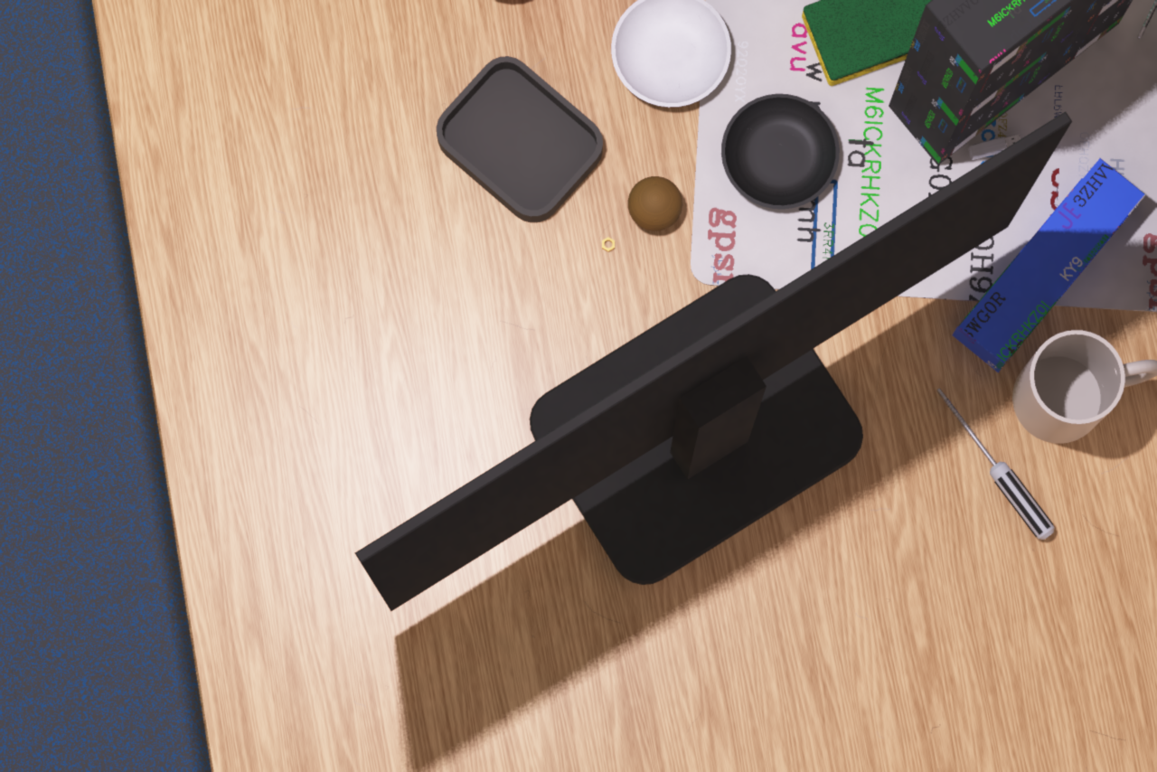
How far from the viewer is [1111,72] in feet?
8.61

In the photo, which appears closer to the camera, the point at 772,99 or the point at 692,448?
the point at 692,448

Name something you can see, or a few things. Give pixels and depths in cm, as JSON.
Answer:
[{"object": "bowl", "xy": [780, 151], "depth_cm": 260.9}, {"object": "mug", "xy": [1073, 385], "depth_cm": 258.2}]

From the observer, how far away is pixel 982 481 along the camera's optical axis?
2.57 metres

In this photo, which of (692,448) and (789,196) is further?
(789,196)

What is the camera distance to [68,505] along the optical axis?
3.32 metres

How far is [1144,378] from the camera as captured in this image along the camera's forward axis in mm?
2545

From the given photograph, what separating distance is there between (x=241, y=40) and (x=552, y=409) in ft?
1.26

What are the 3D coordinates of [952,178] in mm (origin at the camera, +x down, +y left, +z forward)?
(-162, -292, 2610)

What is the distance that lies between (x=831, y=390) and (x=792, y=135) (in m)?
0.21

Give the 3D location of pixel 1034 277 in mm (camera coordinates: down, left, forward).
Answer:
(-83, -349, 2556)

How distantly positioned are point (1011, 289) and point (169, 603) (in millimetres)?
1089

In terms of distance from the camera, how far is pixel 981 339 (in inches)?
100.34

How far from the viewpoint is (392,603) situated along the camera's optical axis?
243.3 cm

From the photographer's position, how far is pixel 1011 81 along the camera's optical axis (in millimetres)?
2479

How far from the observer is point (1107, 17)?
8.356ft

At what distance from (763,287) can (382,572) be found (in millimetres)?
483
